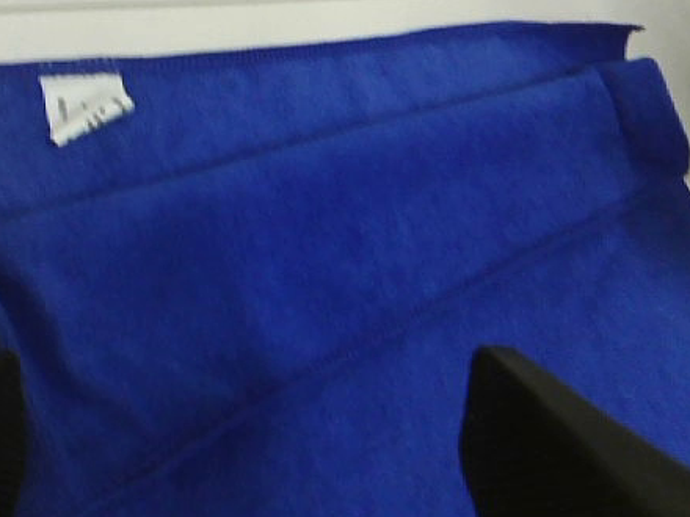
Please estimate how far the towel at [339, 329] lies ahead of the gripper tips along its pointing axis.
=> ~10.9 cm
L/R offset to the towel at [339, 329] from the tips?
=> right: 3.2 cm
